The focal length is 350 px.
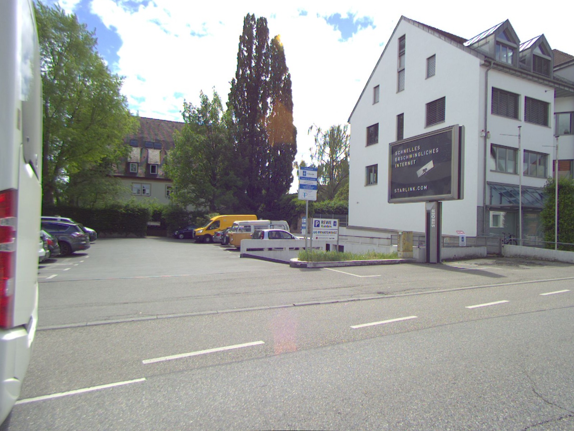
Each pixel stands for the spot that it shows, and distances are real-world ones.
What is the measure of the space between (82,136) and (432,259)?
48.5 feet

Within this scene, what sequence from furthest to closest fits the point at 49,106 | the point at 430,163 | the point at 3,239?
1. the point at 430,163
2. the point at 49,106
3. the point at 3,239

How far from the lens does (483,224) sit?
20.2m

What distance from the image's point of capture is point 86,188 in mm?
1879

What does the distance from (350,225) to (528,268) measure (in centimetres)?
1885

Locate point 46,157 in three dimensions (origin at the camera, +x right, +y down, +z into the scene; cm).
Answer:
(-125, -29, 188)

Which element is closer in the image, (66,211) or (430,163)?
(66,211)

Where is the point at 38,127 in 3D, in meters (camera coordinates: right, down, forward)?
(-1.27, -0.43, 1.84)

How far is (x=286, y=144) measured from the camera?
149 feet

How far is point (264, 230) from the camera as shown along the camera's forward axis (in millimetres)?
21144

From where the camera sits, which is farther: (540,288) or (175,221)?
(175,221)

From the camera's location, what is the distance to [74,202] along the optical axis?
6.01ft

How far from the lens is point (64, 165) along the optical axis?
1.83 m

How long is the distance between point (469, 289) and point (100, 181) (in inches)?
348

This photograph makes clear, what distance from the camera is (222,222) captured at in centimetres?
3213

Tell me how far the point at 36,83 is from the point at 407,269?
1147cm

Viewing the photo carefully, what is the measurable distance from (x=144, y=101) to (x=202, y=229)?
98.5 ft

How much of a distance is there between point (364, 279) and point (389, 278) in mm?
868

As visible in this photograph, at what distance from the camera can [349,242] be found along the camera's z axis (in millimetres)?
30733

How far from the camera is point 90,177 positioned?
74.4 inches

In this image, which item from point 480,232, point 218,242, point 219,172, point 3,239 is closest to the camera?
point 3,239

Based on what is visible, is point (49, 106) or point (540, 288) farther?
point (540, 288)

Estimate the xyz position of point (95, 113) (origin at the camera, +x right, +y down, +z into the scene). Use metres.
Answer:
(-1.03, -0.53, 1.92)
